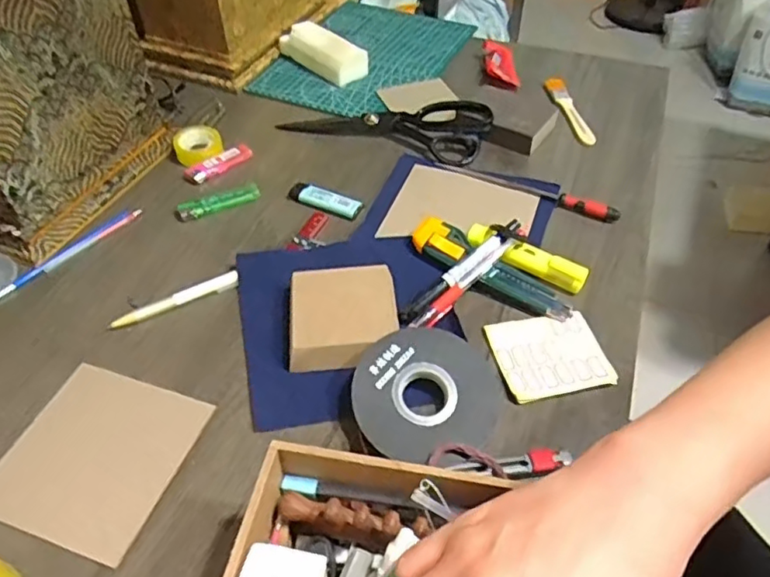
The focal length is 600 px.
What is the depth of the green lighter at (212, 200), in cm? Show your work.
Opposite edges: (175, 215), (259, 189)
True span: about 8.9 cm
Span in the image = sqrt((259 - 175)^2 + (215 - 189)^2) = 88 px
Distance = focal length * true span / span in the image = 600 * 8.9 / 88 = 60.7 cm
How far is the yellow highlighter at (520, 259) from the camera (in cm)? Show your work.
Opposite edges: (470, 227), (584, 284)
True span: about 11.6 cm
Span in the image = sqrt((584 - 470)^2 + (284 - 227)^2) = 127 px
Distance = focal length * true span / span in the image = 600 * 11.6 / 127 = 54.8 cm
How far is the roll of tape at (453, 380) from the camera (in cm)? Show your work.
Opposite edges: (350, 396), (503, 396)
True span: about 11.4 cm
Span in the image = 503 - 350 = 153 px
Distance = focal length * true span / span in the image = 600 * 11.4 / 153 = 44.7 cm
